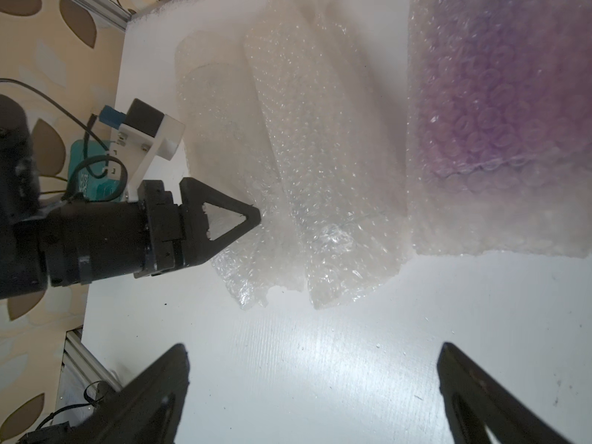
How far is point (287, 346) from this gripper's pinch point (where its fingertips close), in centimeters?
21.3

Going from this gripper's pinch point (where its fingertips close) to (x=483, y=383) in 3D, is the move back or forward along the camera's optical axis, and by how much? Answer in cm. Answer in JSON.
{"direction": "back", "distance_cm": 2.4}

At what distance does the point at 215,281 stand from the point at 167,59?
40.9cm

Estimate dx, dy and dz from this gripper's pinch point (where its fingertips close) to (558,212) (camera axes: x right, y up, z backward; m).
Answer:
(0.115, 0.053, -0.012)

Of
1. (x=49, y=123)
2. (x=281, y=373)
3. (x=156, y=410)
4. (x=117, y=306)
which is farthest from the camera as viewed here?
(x=49, y=123)

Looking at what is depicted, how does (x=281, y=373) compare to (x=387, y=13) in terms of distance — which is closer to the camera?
(x=387, y=13)

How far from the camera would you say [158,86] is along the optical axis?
0.492m

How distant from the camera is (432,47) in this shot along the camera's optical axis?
0.487 feet

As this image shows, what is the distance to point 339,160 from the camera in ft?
0.676

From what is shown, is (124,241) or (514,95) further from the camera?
(124,241)

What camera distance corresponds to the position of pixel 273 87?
25.8cm

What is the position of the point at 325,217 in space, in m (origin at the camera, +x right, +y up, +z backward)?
(0.025, 0.004, -0.200)

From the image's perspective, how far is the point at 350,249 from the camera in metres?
0.186

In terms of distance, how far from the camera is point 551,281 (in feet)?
0.569

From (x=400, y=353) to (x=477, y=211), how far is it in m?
0.154

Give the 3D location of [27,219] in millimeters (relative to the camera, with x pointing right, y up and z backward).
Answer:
(-185, 1, -180)

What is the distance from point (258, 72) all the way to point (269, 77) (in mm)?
21

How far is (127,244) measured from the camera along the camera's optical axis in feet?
0.670

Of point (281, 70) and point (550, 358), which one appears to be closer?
point (550, 358)

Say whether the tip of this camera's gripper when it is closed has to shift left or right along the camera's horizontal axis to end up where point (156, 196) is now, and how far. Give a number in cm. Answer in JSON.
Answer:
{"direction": "left", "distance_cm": 12.3}

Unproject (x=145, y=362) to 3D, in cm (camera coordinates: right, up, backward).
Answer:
(-25.9, -22.6, -44.2)

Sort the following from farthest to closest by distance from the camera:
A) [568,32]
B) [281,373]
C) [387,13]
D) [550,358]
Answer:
1. [281,373]
2. [387,13]
3. [550,358]
4. [568,32]

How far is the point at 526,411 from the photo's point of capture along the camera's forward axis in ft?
0.205

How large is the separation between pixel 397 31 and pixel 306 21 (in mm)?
92

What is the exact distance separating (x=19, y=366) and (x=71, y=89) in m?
0.608

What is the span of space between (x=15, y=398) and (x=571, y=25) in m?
1.047

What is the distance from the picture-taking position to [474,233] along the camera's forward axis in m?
0.129
